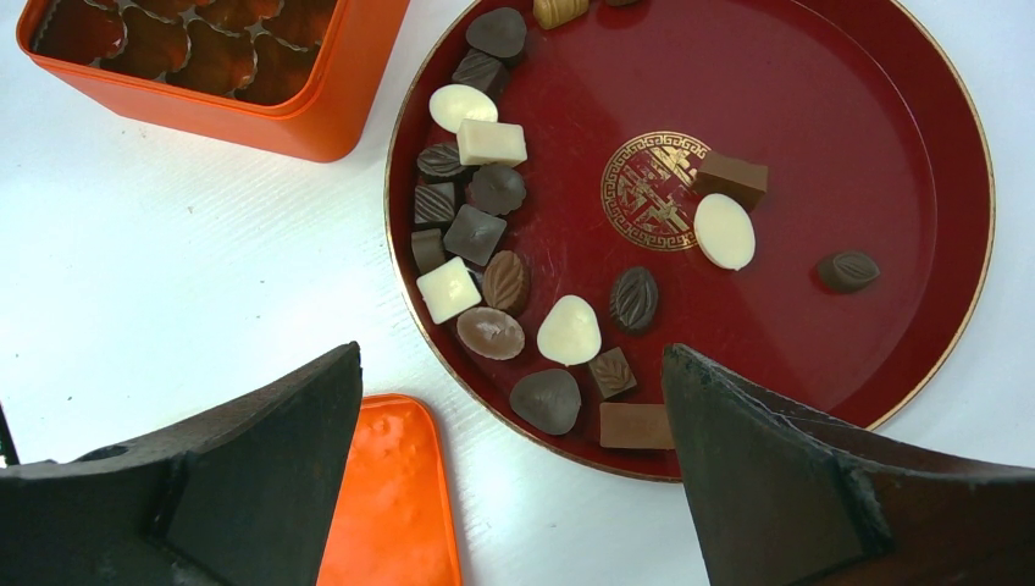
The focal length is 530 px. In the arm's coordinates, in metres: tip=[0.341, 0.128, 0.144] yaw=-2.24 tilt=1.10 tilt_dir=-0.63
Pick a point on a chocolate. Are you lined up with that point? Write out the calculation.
Chocolate: pixel (544, 396)
Spot straight below the gripper: (529, 376)
Gap right in the picture ≈ 0.007 m
Gap up in the picture ≈ -0.009 m
Picture right, in the arm's axes = (cos(yaw), sin(yaw)) = (cos(-2.24), sin(-2.24)) = (-0.620, -0.784)
Picture up, in the arm's axes = (-sin(yaw), cos(yaw)) = (0.784, -0.620)
Move = gap right × picture right + gap up × picture up = 0.007 × (-0.620, -0.784) + (-0.009) × (0.784, -0.620) = (-0.011, 0.000) m
Goal = tip + move = (0.341, 0.128) + (-0.011, 0.000) = (0.330, 0.128) m
Length of the move = √((-0.011)² + 0.000²) = 0.011 m
Lined up (within 0.02 m)? 0.011 < 0.02, so yes
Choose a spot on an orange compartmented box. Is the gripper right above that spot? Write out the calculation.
Orange compartmented box: pixel (303, 122)
Spot straight below the gripper: (529, 376)
Gap right in the picture ≈ -0.116 m
Gap up in the picture ≈ 0.131 m
Picture right, in the arm's axes = (cos(yaw), sin(yaw)) = (cos(-2.24), sin(-2.24)) = (-0.620, -0.784)
Picture up, in the arm's axes = (-sin(yaw), cos(yaw)) = (0.784, -0.620)
Move = gap right × picture right + gap up × picture up = -0.116 × (-0.620, -0.784) + 0.131 × (0.784, -0.620) = (0.175, 0.010) m
Goal = tip + move = (0.341, 0.128) + (0.175, 0.010) = (0.516, 0.138) m
Length of the move = √(0.175² + 0.010²) = 0.175 m
Lined up (within 0.02 m)? 0.175 ≥ 0.02, so no
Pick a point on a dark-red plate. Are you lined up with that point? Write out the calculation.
Dark-red plate: pixel (809, 86)
Spot straight below the gripper: (529, 376)
Gap right in the picture ≈ 0.158 m
Gap up in the picture ≈ 0.161 m
Picture right, in the arm's axes = (cos(yaw), sin(yaw)) = (cos(-2.24), sin(-2.24)) = (-0.620, -0.784)
Picture up, in the arm's axes = (-sin(yaw), cos(yaw)) = (0.784, -0.620)
Move = gap right × picture right + gap up × picture up = 0.158 × (-0.620, -0.784) + 0.161 × (0.784, -0.620) = (0.028, -0.224) m
Goal = tip + move = (0.341, 0.128) + (0.028, -0.224) = (0.369, -0.096) m
Length of the move = √(0.028² + (-0.224)²) = 0.226 m
Lined up (within 0.02 m)? 0.226 ≥ 0.02, so no
